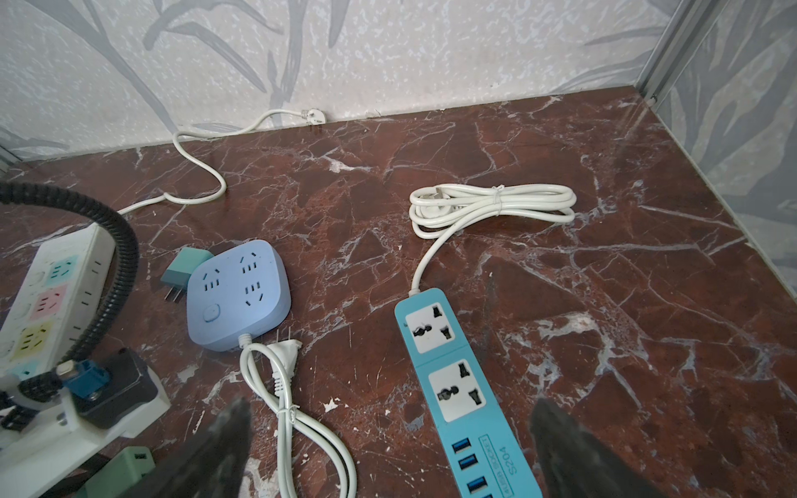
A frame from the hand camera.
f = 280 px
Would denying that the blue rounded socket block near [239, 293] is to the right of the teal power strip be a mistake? No
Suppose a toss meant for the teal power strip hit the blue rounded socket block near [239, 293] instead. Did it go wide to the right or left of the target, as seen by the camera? Left
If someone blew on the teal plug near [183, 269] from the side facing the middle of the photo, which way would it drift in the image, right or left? Left
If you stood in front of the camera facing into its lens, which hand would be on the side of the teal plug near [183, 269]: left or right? Right
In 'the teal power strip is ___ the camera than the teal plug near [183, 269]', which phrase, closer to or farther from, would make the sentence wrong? Farther from
